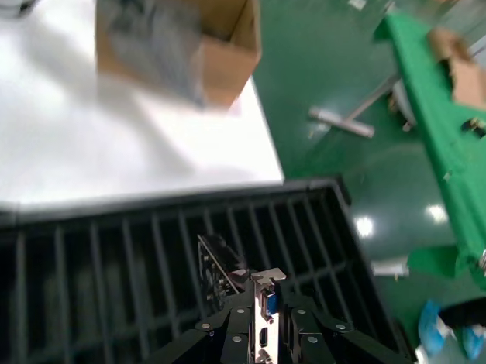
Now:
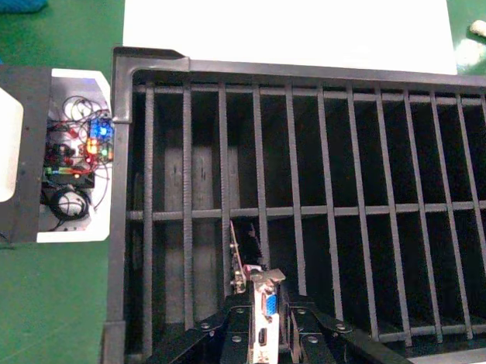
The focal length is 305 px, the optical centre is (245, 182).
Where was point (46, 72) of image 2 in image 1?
out of view
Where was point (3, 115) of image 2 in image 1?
out of view
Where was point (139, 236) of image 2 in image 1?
out of view
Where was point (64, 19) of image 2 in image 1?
out of view
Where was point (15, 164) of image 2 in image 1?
out of view
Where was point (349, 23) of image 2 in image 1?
[189, 140]
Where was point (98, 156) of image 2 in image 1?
out of view
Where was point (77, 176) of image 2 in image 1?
out of view
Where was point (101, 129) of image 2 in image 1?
out of view
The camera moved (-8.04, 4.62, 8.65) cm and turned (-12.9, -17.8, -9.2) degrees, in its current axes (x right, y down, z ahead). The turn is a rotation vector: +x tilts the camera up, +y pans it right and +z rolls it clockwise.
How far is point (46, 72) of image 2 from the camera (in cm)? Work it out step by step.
Same point in image 1: out of view, so can't triangulate
Depth by eye ≈ 90.7 cm
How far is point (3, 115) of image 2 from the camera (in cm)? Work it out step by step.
Same point in image 1: out of view, so can't triangulate
Depth by eye ≈ 78.9 cm
